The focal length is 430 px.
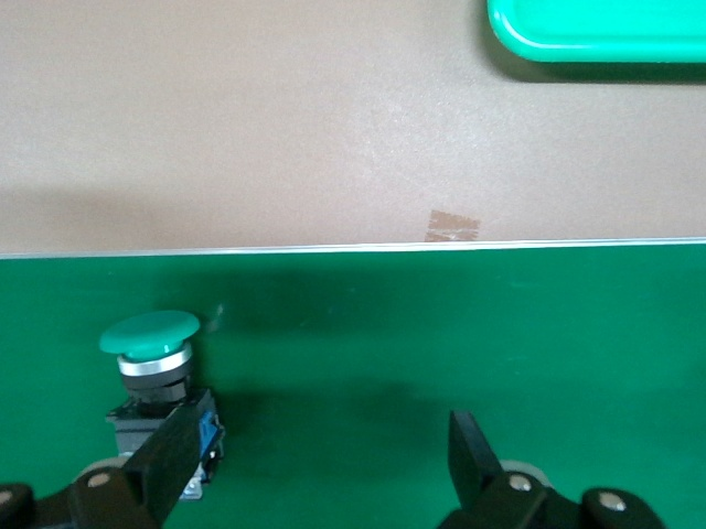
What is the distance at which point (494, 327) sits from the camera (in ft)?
0.609

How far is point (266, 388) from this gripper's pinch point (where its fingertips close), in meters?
0.044

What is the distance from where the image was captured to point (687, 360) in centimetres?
18.2

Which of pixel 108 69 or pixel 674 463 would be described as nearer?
pixel 674 463

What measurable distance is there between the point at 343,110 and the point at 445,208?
8.2 centimetres

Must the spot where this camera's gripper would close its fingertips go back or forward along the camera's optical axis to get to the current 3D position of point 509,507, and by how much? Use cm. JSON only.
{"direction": "back", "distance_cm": 6.8}

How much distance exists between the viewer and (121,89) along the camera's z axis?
0.831 ft

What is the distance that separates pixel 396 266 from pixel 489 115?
118 millimetres

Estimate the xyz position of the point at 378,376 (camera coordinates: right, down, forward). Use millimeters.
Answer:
(10, 50, 192)

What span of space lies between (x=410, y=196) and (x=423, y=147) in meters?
0.029

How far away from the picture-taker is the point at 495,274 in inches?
7.19

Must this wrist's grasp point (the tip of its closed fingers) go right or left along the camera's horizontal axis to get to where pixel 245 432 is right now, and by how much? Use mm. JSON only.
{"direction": "left", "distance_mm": 41}

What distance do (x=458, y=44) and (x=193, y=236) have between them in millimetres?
191

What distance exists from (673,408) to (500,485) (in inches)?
5.18

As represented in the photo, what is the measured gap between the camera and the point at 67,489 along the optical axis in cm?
10.4

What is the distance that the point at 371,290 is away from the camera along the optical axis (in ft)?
0.614

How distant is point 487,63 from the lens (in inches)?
9.38

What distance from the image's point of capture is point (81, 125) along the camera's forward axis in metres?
0.257

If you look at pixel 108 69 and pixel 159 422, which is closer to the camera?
pixel 159 422

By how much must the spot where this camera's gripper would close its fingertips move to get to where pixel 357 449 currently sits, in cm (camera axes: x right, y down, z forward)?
(1.2, 2.5, 3.3)

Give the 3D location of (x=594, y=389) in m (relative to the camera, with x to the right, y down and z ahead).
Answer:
(0.105, 0.054, 0.186)

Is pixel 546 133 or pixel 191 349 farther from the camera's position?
pixel 546 133

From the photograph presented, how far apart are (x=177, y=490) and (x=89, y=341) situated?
103mm

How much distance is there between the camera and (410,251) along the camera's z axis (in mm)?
184

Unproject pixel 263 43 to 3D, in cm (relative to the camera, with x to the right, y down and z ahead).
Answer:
(-5.4, -12.9, 24.5)
